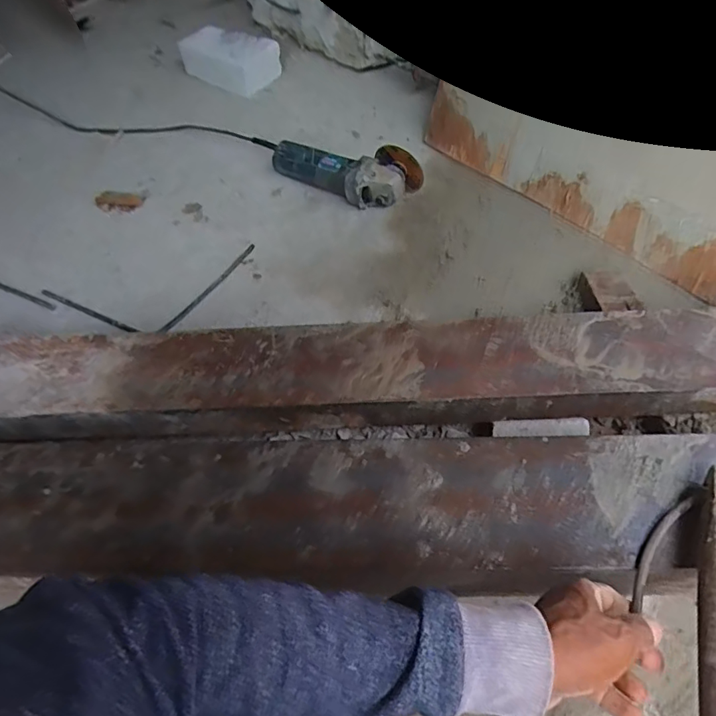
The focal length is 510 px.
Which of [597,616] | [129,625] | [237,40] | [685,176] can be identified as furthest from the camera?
[237,40]

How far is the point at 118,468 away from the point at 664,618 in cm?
55.8

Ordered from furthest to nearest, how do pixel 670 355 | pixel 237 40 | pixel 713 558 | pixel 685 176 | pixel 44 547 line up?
1. pixel 237 40
2. pixel 685 176
3. pixel 670 355
4. pixel 44 547
5. pixel 713 558

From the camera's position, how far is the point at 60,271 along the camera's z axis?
809mm

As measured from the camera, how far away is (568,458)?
0.467 m

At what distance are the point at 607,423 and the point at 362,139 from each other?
2.339ft

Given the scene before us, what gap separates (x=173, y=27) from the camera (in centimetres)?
128.3

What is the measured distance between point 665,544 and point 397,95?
3.199 ft

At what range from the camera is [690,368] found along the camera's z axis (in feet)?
1.897

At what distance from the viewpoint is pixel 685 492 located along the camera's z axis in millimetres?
445

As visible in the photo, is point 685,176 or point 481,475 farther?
point 685,176

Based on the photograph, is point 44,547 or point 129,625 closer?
point 129,625

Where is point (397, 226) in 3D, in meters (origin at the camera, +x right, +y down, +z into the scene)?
(0.067, -0.223, 0.869)

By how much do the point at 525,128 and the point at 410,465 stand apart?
2.165 feet

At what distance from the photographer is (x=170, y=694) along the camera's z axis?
0.782 ft

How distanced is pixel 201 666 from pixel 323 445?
25.2 centimetres

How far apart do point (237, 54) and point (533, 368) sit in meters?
0.941

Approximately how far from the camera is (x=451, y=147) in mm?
958

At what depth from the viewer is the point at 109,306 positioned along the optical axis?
80.5 cm

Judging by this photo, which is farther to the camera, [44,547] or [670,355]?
[670,355]

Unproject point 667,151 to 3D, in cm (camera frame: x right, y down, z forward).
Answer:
(44.2, -29.4, 73.2)

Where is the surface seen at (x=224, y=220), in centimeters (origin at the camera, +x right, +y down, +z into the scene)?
(-23.4, -24.2, 90.1)

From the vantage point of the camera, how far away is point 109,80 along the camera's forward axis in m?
1.175
